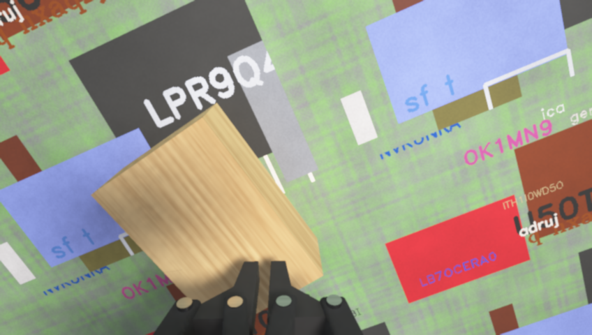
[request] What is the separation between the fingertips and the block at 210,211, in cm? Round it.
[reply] Around 3 centimetres.
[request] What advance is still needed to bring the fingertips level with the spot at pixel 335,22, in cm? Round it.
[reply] Around 4 centimetres.
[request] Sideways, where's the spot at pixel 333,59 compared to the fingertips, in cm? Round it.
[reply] Right 3 centimetres.
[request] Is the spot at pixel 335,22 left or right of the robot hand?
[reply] Right.
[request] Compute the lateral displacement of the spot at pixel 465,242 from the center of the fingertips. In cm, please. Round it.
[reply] Right 9 centimetres.
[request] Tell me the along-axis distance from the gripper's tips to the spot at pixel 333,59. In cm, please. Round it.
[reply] Around 4 centimetres.
